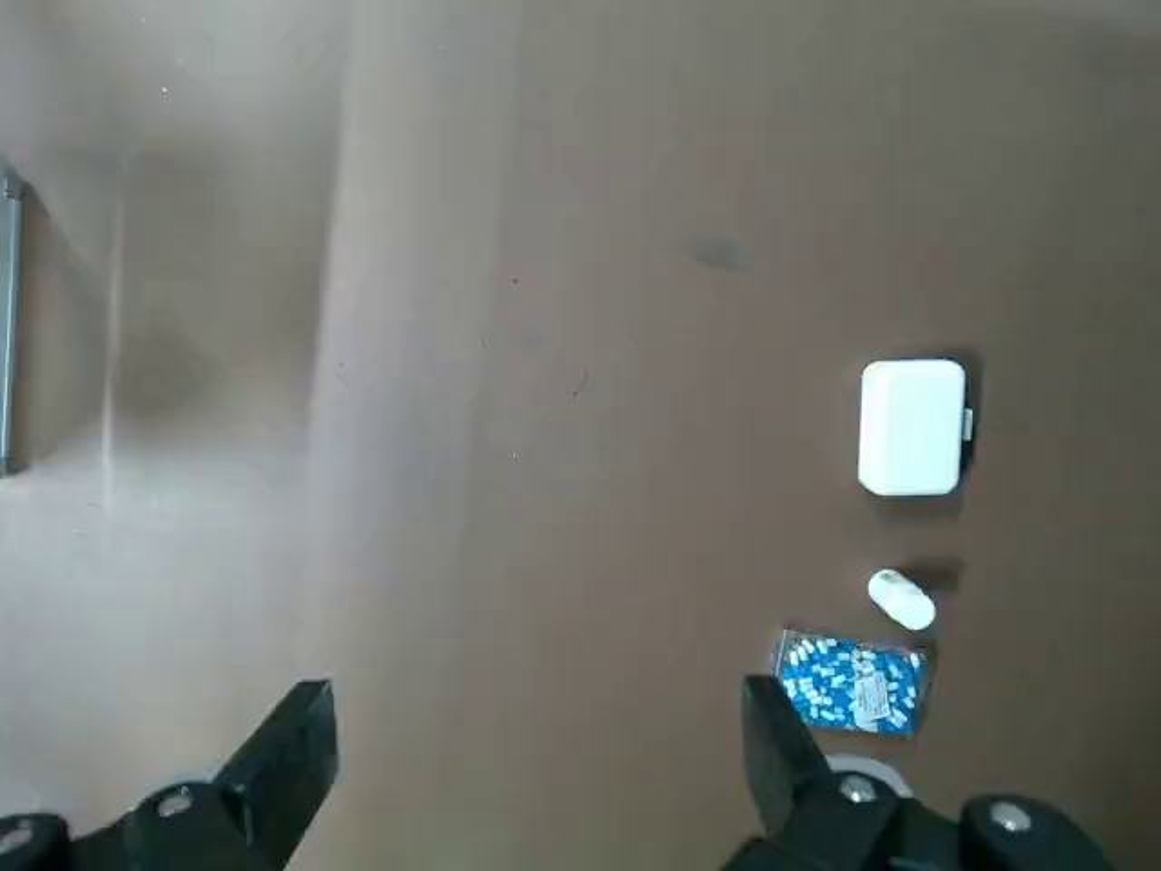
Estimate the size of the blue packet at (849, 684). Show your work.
Physical span ≈ 13.8 cm
Endpoints: (773, 673), (924, 696)
Apparent span = sqrt((924 - 773)^2 + (696 - 673)^2) = 153 px
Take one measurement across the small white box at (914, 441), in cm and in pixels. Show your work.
Physical span ≈ 10.8 cm
Endpoints: (914, 360), (914, 496)
Apparent span = 496 - 360 = 136 px
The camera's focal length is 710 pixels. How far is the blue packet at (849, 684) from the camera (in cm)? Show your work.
Distance = focal length * physical span / apparent span = 710 * 13.8 / 153 = 64.0 cm
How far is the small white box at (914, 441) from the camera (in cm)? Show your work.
Distance = focal length * physical span / apparent span = 710 * 10.8 / 136 = 56.4 cm
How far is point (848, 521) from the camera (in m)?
0.598
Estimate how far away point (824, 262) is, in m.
0.563
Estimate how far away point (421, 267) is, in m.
0.555
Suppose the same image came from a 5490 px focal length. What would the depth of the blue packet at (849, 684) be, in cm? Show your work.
Distance = focal length * physical span / apparent span = 5490 * 13.8 / 153 = 495.2 cm
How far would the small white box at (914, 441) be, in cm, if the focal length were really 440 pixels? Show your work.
Distance = focal length * physical span / apparent span = 440 * 10.8 / 136 = 34.9 cm
